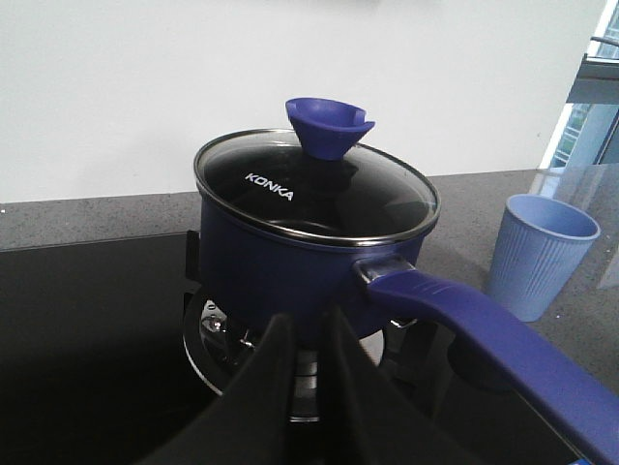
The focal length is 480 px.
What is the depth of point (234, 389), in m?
0.08
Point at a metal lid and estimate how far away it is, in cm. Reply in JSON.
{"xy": [310, 198], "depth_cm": 28.0}
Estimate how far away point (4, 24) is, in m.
0.43
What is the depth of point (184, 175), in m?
0.57
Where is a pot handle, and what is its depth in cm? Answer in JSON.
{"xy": [566, 394], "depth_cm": 17.4}
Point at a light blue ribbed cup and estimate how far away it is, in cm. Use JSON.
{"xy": [546, 234], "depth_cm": 41.0}
